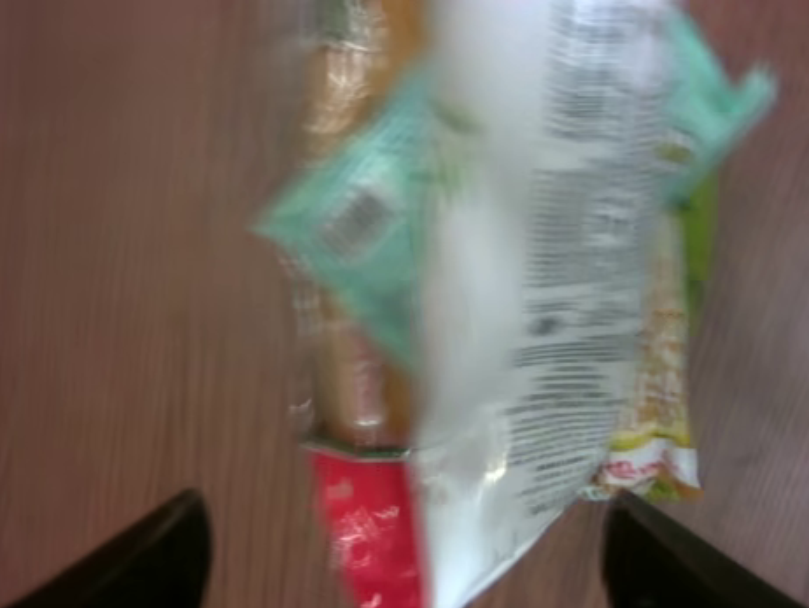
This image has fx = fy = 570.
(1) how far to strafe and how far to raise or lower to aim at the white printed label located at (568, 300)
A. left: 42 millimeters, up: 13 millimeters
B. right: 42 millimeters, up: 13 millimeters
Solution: B
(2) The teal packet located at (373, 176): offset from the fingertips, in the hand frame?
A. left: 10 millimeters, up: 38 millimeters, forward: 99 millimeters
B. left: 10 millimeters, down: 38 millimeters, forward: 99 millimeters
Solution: A
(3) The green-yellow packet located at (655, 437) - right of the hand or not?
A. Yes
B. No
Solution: A
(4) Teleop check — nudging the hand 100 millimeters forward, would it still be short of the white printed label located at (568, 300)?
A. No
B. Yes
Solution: A
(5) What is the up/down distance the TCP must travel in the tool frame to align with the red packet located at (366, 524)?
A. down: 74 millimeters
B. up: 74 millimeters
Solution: A
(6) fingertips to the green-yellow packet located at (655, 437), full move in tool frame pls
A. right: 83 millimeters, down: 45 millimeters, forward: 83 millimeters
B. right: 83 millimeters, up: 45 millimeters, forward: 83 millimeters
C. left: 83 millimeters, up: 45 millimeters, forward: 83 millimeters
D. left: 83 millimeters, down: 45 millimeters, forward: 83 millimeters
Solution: A
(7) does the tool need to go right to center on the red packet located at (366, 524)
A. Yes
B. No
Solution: B
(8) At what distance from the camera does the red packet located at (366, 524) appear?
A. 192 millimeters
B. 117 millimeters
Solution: A
